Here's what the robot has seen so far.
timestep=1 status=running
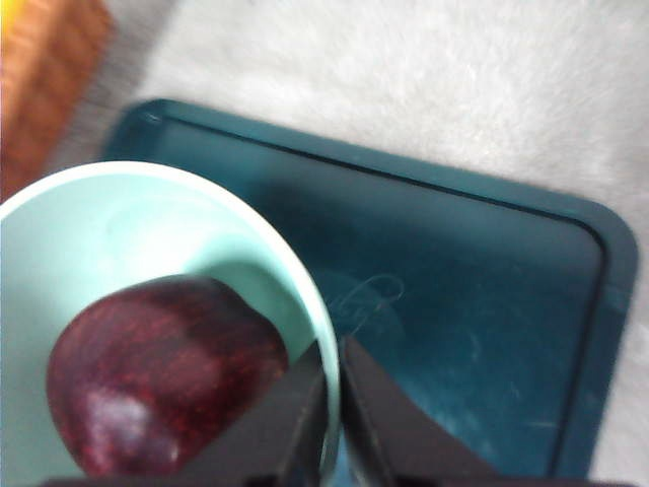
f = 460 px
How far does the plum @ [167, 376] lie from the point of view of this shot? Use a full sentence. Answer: The range from the camera to the plum @ [167, 376] is 108 mm.
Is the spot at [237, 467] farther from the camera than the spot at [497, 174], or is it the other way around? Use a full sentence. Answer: For the spot at [237, 467] versus the spot at [497, 174], the deeper object is the spot at [497, 174].
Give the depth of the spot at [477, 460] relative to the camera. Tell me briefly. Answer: The spot at [477, 460] is at a depth of 69 mm.
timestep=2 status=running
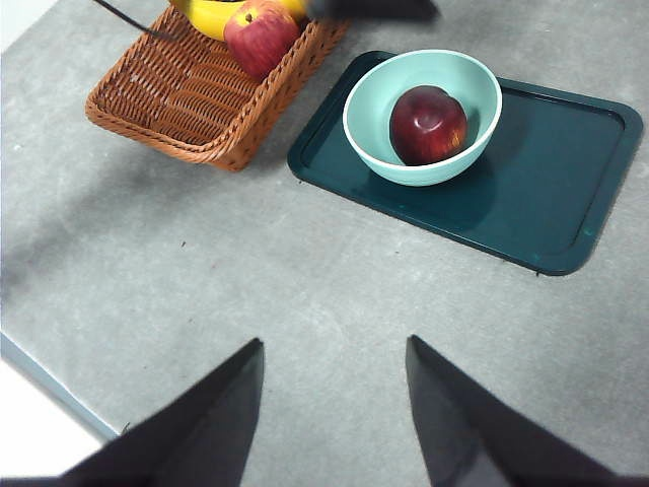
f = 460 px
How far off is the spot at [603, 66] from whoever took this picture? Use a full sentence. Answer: From the viewpoint of this photo, the spot at [603, 66] is 404 mm away.
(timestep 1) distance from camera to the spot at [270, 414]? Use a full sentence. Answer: By my estimate, the spot at [270, 414] is 83 mm from the camera.
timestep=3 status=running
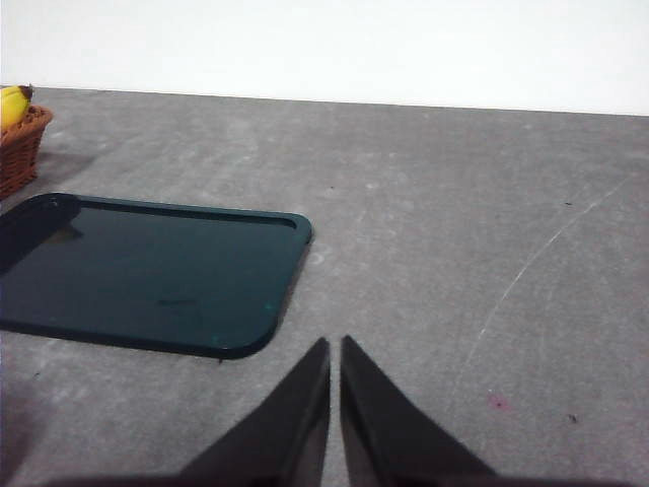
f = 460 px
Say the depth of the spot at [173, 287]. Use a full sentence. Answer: Along the camera's viewing axis, the spot at [173, 287] is 325 mm out.
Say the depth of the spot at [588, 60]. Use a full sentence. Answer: From the lens, the spot at [588, 60] is about 625 mm away.
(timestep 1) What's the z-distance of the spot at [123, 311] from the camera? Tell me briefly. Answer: The spot at [123, 311] is at a depth of 116 mm.
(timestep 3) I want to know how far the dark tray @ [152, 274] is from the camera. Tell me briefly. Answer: The camera depth at the dark tray @ [152, 274] is 338 mm.
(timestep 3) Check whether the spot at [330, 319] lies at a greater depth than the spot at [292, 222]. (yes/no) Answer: No.
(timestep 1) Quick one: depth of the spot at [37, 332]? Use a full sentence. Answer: The camera sees the spot at [37, 332] at a depth of 145 mm.
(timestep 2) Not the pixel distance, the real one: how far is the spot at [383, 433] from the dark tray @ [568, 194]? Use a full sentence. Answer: In the real scene, the spot at [383, 433] and the dark tray @ [568, 194] are separated by 225 mm, point to point.
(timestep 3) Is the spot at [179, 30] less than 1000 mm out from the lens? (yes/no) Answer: Yes.
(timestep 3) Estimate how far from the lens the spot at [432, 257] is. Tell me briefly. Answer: The spot at [432, 257] is at a depth of 365 mm.
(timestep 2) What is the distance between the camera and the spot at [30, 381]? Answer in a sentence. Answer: The distance between the camera and the spot at [30, 381] comes out to 392 mm.
